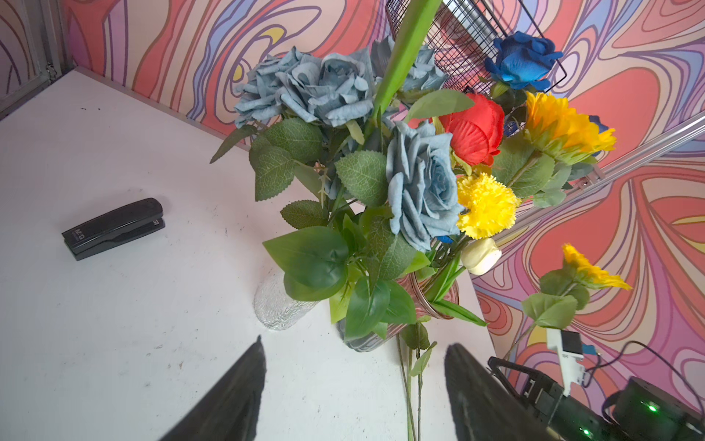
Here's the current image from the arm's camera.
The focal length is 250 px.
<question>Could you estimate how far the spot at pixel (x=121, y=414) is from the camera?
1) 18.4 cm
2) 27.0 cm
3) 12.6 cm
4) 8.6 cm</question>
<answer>2)</answer>
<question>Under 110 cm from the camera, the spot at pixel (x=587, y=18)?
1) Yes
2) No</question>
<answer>1)</answer>
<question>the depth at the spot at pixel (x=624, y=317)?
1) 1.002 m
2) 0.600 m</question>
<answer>2)</answer>
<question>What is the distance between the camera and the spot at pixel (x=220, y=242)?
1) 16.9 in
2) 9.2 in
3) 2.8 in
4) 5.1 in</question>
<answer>1)</answer>
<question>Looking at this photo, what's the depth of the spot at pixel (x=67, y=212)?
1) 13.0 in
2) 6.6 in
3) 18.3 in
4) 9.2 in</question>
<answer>1)</answer>
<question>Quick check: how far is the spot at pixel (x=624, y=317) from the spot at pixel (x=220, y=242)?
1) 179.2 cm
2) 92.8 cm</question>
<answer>2)</answer>
